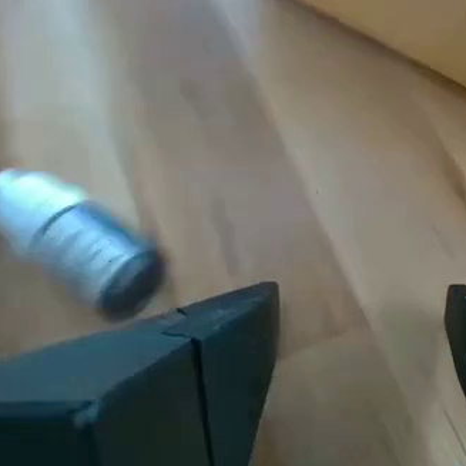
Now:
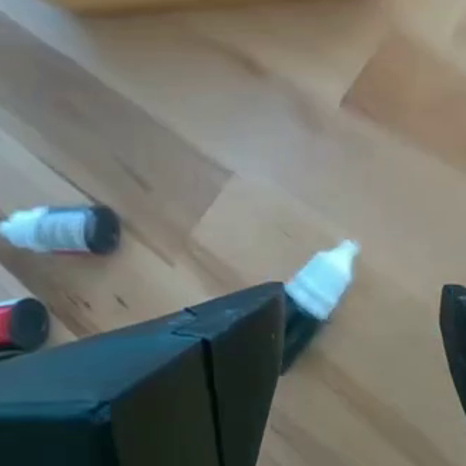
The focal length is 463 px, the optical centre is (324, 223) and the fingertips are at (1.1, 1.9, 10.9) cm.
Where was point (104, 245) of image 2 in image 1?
[123, 313]
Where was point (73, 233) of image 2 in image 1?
[94, 266]
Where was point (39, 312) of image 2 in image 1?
out of view
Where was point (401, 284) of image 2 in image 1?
out of view
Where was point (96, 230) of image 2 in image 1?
[128, 286]
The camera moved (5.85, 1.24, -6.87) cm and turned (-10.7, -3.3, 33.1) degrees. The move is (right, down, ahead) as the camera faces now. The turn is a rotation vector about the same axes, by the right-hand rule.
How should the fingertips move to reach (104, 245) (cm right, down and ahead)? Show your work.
Same point in image 1: (123, 313)
Lens distortion: small
Corrected for the turn = (123, 313) rotated by (10.7, 3.3, -33.1) degrees = (213, 311)
Shift in x = 213 - 104 = 109 px
Pixels from centre = 213 - 324 = -111 px
Depth = (focal length · move right - pixels from centre · move ahead) / shift = (463 · 5.85 - (-111) · (-6.87)) / 109 = (2708.55 - 762.57) / 109 = 1945.98 / 109 = 17.9 cm
Right of the camera = (x - centre x) · depth / focal length = (104 - 324) · 17.9 / 463 = -8.5 cm
Down from the camera = (y - centre y) · depth / focal length = (245 - 223) · 17.9 / 463 = 0.9 cm
Offset = (right, down, depth) - fingertips = (-8.5, 0.9, 17.9) - (1.1, 1.9, 10.9) = (-9.6, -1.0, 7.0) cm
Between the fingers? no
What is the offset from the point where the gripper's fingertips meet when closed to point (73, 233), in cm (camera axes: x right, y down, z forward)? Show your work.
Same point in image 1: (94, 266)
Lens distortion: small
Corrected for the turn = (94, 266) rotated by (10.7, 3.3, -33.1) degrees = (164, 290)
Shift in x = 164 - 73 = 91 px
Pixels from centre = 164 - 324 = -160 px
Depth = (focal length · move right - pixels from centre · move ahead) / shift = (463 · 5.85 - (-160) · (-6.87)) / 91 = (2708.55 - 1099.2) / 91 = 1609.35 / 91 = 17.7 cm
Right of the camera = (x - centre x) · depth / focal length = (73 - 324) · 17.7 / 463 = -9.6 cm
Down from the camera = (y - centre y) · depth / focal length = (233 - 223) · 17.7 / 463 = 0.4 cm
Offset = (right, down, depth) - fingertips = (-9.6, 0.4, 17.7) - (1.1, 1.9, 10.9) = (-10.7, -1.5, 6.8) cm
Between the fingers? no
